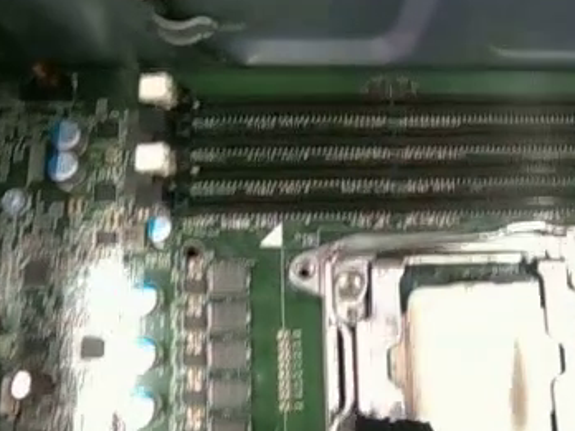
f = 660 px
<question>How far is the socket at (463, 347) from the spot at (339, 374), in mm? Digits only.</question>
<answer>36</answer>
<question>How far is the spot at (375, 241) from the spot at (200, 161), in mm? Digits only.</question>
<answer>57</answer>
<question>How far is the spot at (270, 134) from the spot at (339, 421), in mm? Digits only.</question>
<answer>86</answer>
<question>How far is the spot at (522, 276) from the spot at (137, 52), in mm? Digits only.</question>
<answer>132</answer>
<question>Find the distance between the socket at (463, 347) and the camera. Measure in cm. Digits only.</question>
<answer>18.1</answer>
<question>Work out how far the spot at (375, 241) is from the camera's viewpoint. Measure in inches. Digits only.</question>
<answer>7.6</answer>
